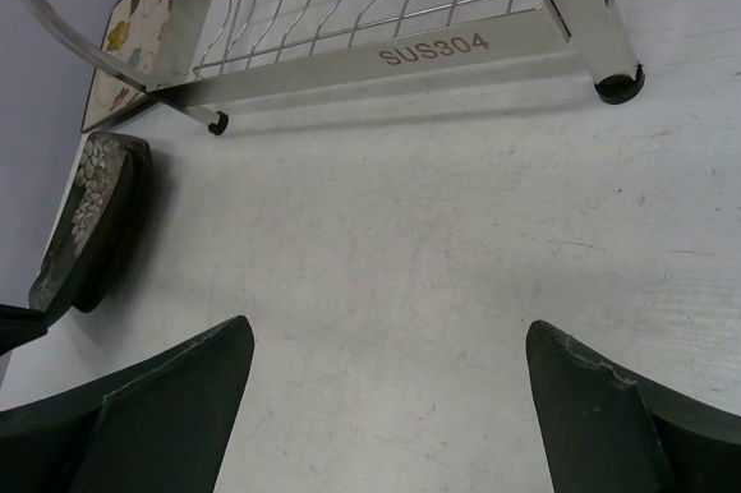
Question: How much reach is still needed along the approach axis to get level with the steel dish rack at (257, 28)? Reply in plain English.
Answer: About 16.3 in, forward only.

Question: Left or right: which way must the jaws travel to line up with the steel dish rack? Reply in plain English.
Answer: It's left for the steel dish rack.

